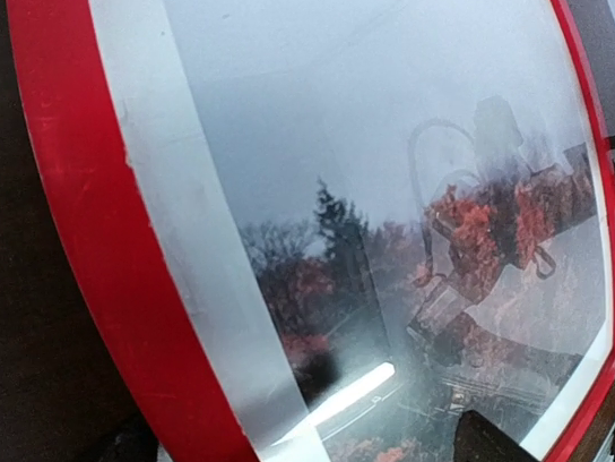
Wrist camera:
Q: How far away does the surface at [192, 375] sit from the point where this was shot? Roughly is fine. Reply in plain English.
A: The camera is 8 cm from the surface at [192, 375].
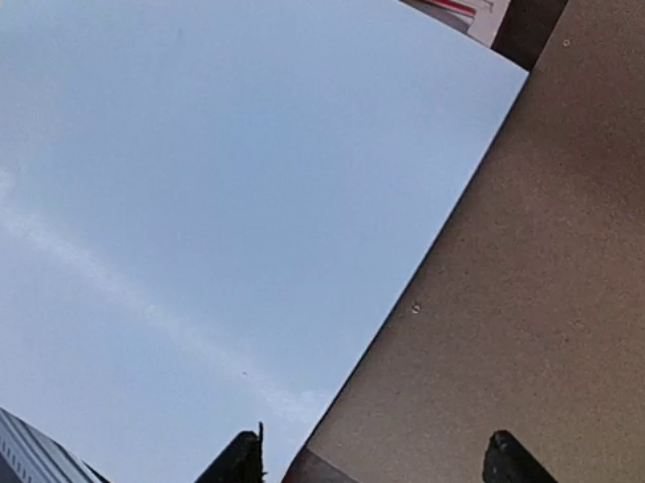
Q: How far away does the surface at [340, 443] sit from the point where this was shot? Roughly is fine. Reply in plain English.
A: The camera is 26 cm from the surface at [340, 443].
